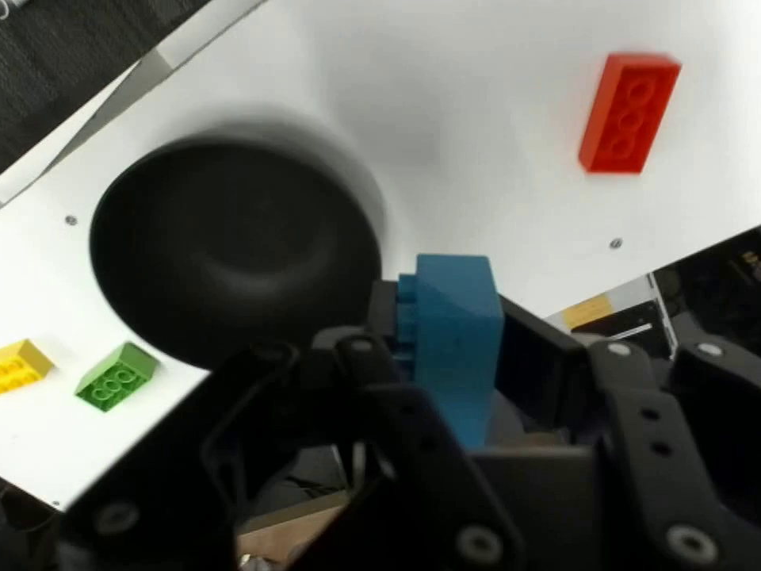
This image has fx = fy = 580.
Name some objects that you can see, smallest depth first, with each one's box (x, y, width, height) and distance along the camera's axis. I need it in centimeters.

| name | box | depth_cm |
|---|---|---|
| red toy brick | [579, 53, 102, 121] | 31.4 |
| black bowl | [90, 140, 290, 229] | 40.3 |
| green toy brick | [75, 342, 84, 70] | 45.7 |

